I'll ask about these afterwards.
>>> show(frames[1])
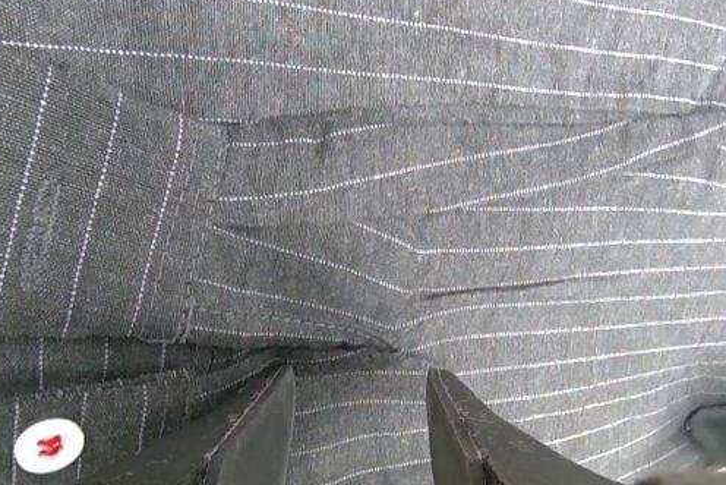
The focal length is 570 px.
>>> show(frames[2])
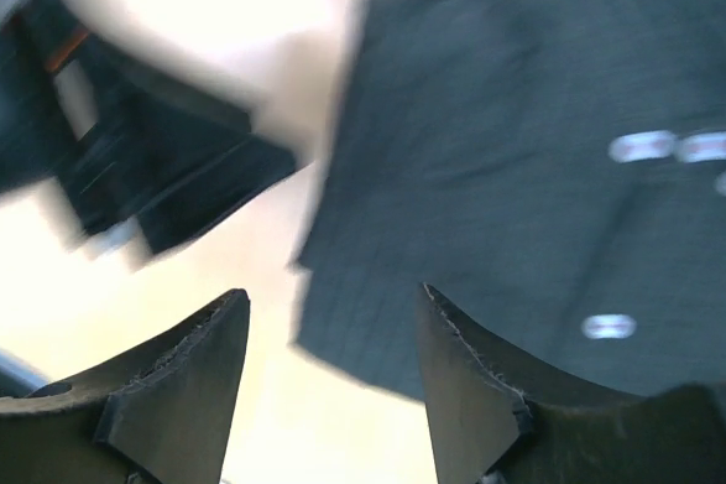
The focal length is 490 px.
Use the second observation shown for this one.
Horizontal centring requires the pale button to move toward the left.
